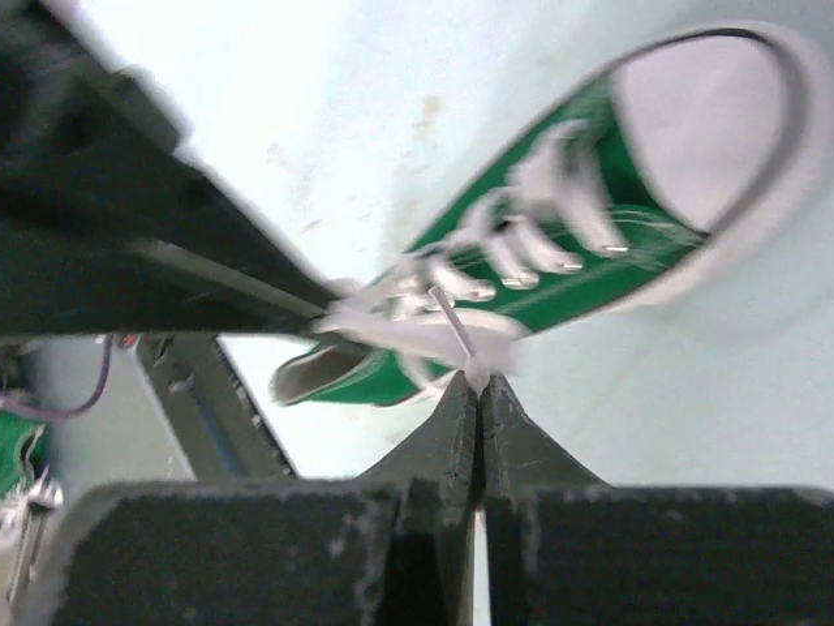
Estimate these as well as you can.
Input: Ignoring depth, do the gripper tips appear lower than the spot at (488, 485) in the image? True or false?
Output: false
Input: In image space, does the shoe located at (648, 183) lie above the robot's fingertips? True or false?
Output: true
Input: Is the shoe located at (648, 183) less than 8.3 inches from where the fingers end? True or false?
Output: true
